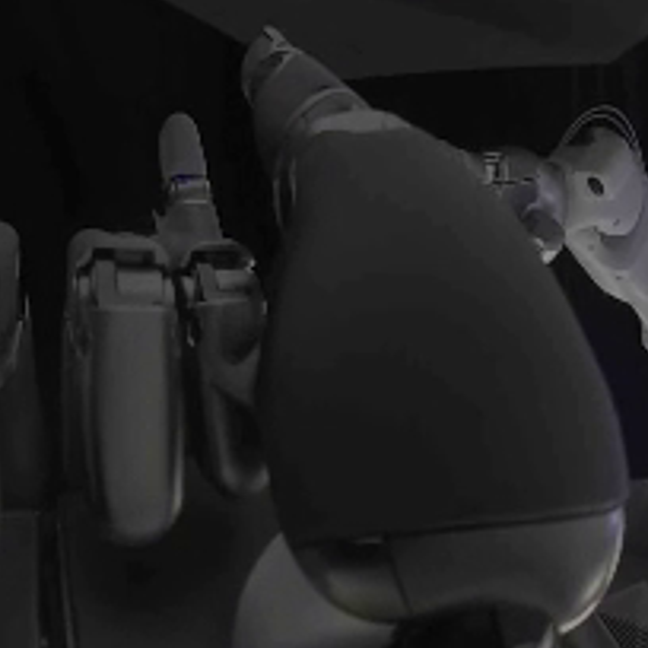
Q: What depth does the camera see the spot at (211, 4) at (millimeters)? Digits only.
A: 385
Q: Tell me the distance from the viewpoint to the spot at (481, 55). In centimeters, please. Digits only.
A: 59.9
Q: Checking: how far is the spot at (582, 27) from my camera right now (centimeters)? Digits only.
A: 44.4
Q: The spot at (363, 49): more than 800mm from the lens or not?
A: no
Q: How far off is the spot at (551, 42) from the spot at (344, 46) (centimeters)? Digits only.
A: 31.1
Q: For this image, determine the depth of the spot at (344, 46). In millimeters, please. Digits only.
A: 559
